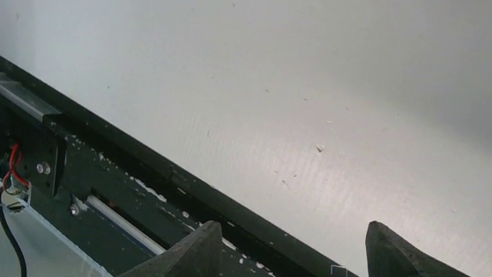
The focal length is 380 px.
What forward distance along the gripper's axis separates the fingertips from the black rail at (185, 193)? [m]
0.123 metres.
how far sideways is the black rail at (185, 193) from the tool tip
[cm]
Left 9.7 centimetres.
